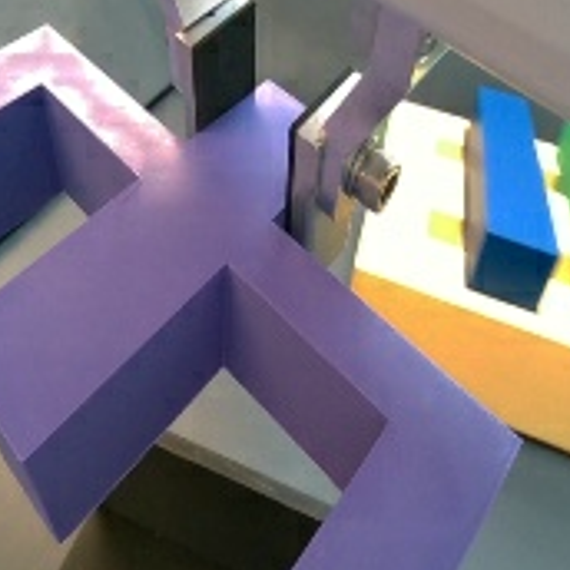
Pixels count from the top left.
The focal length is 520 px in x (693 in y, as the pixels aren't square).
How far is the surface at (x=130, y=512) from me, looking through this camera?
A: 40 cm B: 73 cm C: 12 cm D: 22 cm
D
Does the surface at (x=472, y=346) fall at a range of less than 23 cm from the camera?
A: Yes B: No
B
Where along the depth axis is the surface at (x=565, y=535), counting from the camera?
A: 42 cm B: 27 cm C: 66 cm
B
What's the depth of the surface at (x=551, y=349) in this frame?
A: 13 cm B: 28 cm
B
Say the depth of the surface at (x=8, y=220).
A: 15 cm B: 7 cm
A
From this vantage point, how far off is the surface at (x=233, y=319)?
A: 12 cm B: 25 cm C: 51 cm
A
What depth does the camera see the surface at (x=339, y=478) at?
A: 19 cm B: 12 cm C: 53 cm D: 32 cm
B
